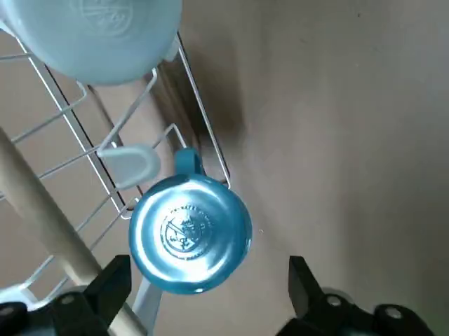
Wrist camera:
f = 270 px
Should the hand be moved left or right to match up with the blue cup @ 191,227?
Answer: Left
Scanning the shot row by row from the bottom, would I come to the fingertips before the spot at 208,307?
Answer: No
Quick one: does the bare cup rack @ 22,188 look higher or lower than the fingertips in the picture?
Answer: Higher
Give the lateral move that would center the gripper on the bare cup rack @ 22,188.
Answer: Left: 74 millimetres
